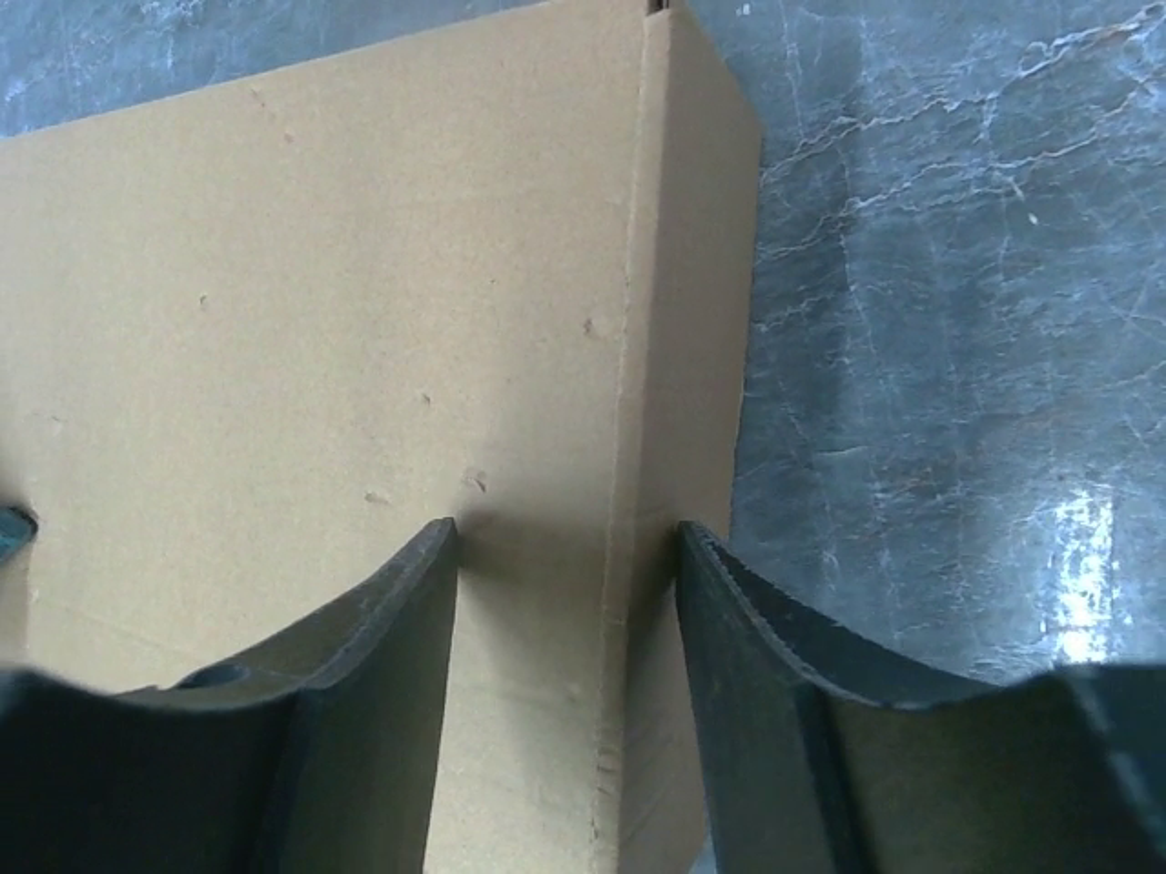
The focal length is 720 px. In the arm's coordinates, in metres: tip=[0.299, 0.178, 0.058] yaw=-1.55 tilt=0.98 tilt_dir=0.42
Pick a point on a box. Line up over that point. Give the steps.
Box: at (350, 299)
Spot straight below the gripper: (570, 538)
Error right in the picture ≈ -0.047 m
Error up in the picture ≈ 0.052 m
Picture right, in the arm's axes = (cos(yaw), sin(yaw)) = (cos(-1.55), sin(-1.55)) = (0.021, -1.000)
Picture up, in the arm's axes = (-sin(yaw), cos(yaw)) = (1.000, 0.021)
Move = error right × picture right + error up × picture up = -0.047 × (0.021, -1.000) + 0.052 × (1.000, 0.021) = (0.051, 0.048) m
Target = tip + move = (0.299, 0.178) + (0.051, 0.048) = (0.350, 0.226) m
Distance to move = √(0.051² + 0.048²) = 0.070 m
Lined up to begin with (within 0.02 m)? 0.070 ≥ 0.02, so no
